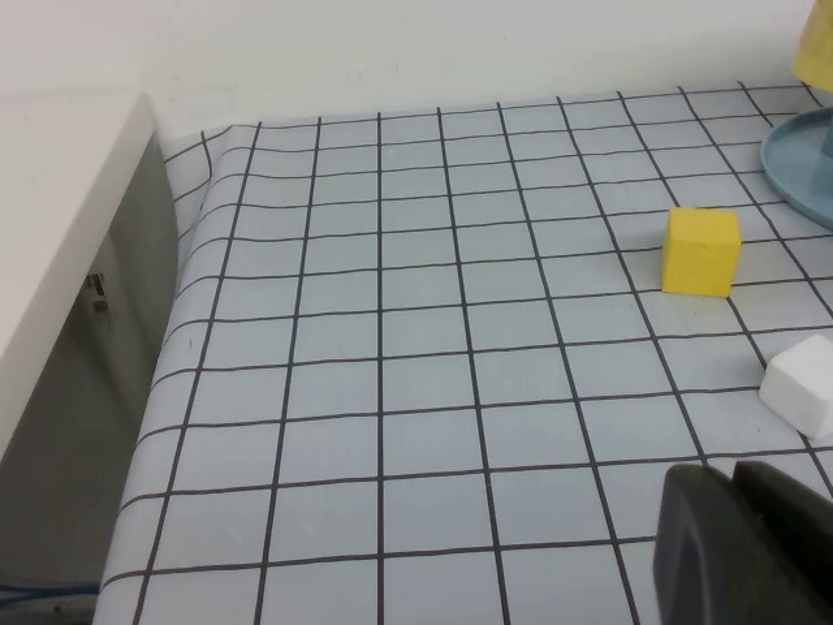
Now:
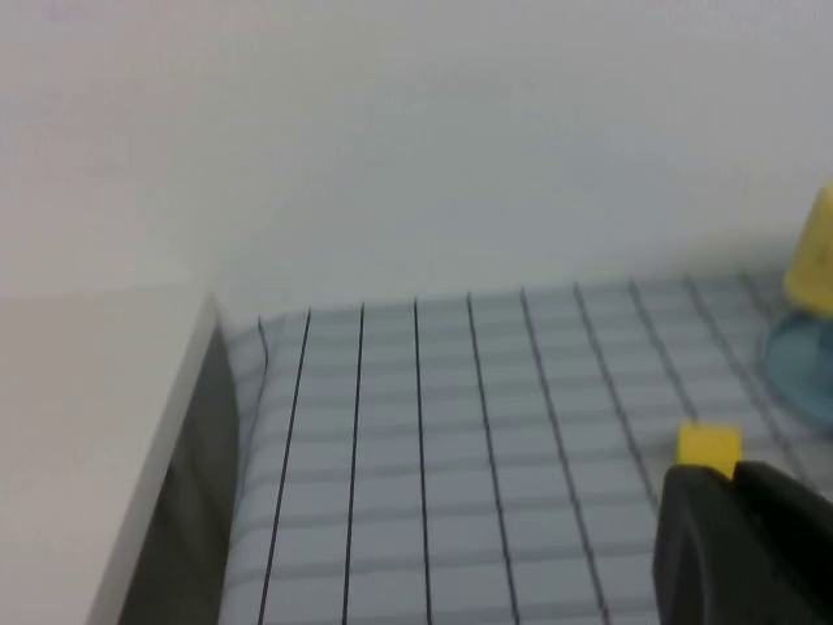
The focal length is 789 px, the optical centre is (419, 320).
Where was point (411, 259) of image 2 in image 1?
[374, 61]
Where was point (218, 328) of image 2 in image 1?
[155, 136]
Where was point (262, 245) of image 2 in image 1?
[202, 38]
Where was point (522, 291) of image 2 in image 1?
[498, 104]
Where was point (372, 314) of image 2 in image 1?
[331, 126]
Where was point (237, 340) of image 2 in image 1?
[177, 150]
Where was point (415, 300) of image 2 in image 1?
[378, 113]
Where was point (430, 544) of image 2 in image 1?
[390, 340]
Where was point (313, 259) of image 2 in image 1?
[261, 58]
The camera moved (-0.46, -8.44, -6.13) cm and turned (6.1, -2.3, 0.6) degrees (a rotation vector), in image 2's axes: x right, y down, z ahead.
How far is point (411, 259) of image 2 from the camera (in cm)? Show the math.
Match in image 1: (374, 61)
Lens distortion: small
With the camera's turn undone = (374, 61) rotated by (-6.1, 2.3, -0.6) degrees = (404, 152)
Shift in y = 152 - 259 = -107 px
Pixels from centre = 152 - 320 = -168 px
Depth = (focal length * move down - pixels from centre * move ahead) / shift = (789 * (-8.44) - (-168) * (-6.13)) / (-107) = (-6659.16 - 1029.84) / (-107) = -7689 / (-107) = 71.9 cm
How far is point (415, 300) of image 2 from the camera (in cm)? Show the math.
Match in image 1: (378, 113)
Lens distortion: small
With the camera's turn undone = (378, 113) rotated by (-6.1, 2.3, -0.6) degrees = (409, 201)
Shift in y = 201 - 300 = -99 px
Pixels from centre = 201 - 320 = -119 px
Depth = (focal length * move down - pixels from centre * move ahead) / shift = (789 * (-8.44) - (-119) * (-6.13)) / (-99) = (-6659.16 - 729.47) / (-99) = -7388.63 / (-99) = 74.6 cm
